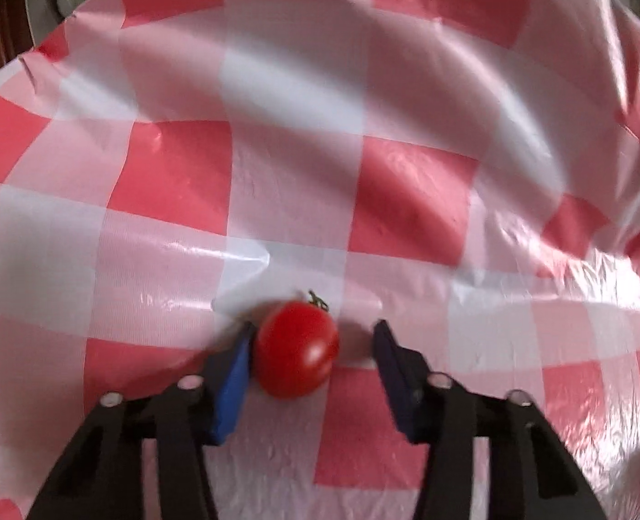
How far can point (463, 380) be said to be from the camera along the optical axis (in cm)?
12.0

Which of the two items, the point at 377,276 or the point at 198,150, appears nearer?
the point at 198,150

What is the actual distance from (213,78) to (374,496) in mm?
198

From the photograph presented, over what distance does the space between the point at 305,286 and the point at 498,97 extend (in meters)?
0.13

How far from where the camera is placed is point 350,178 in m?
0.12

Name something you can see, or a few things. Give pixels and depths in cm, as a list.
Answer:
- red-and-white checked tablecloth (400, 196): 12.7 cm
- small red tomato (297, 356): 10.3 cm

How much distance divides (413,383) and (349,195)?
0.09 m

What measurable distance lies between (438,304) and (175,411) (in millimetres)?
135

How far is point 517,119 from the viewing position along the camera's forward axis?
0.09m

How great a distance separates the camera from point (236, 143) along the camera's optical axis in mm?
122

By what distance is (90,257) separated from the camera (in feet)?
0.31

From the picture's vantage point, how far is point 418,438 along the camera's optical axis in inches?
2.60

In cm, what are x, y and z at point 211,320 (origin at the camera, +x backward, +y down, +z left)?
(-12.4, 2.9, 5.1)

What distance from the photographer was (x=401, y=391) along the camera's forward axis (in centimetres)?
8.2

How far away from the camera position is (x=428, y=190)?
0.410ft

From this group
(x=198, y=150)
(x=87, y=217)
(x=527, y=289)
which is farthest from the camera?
(x=527, y=289)

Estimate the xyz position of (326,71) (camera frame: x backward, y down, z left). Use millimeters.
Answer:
(-95, -76, -3)

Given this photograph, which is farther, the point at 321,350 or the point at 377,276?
the point at 377,276
